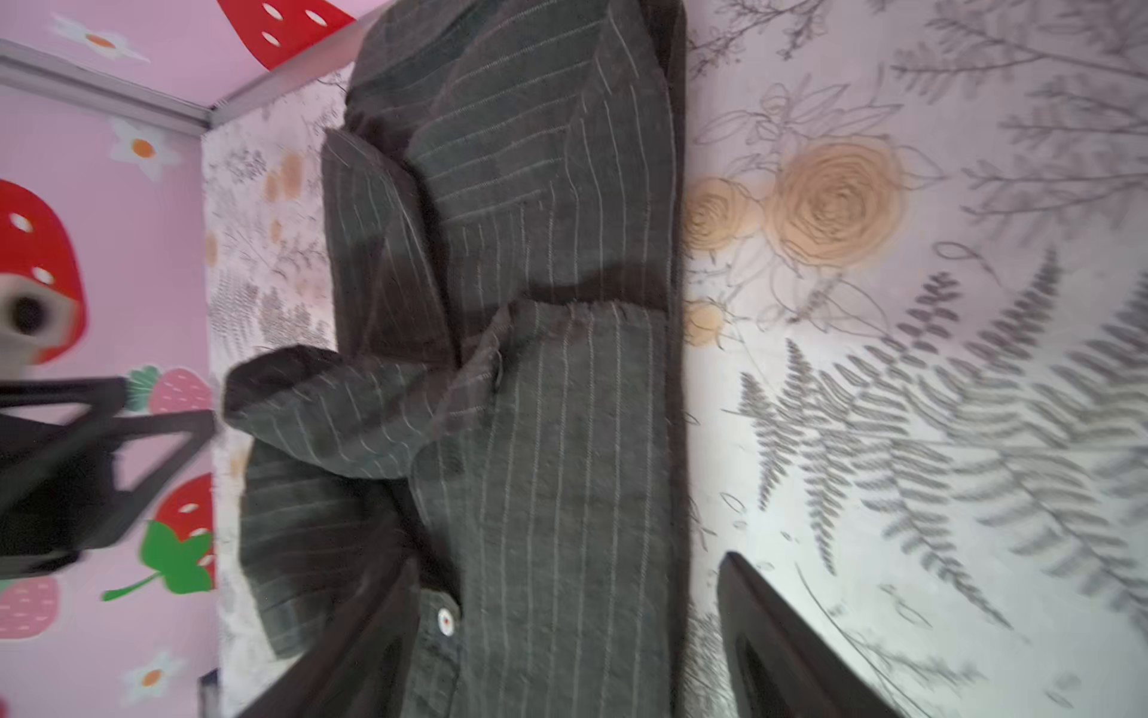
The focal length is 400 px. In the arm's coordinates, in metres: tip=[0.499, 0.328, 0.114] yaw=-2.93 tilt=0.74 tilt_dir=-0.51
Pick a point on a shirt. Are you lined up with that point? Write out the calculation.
Shirt: at (528, 404)
Where the gripper would land, going straight down: (663, 497)
Offset right in the image ≈ -0.056 m
Offset up in the image ≈ 0.028 m
Image right, in the arm's axes = (cos(yaw), sin(yaw)) = (cos(-2.93), sin(-2.93)) = (-0.978, -0.210)
Image up, in the arm's axes = (-sin(yaw), cos(yaw)) = (0.210, -0.978)
Move = offset right · image right + offset up · image up = -0.056 · (-0.978, -0.210) + 0.028 · (0.210, -0.978) = (0.061, -0.016) m
New position = tip + move = (0.499, 0.328) + (0.061, -0.016) = (0.560, 0.312) m
Distance to move = √(0.061² + (-0.016)²) = 0.063 m
Lined up (within 0.02 m)? 0.063 ≥ 0.02, so no
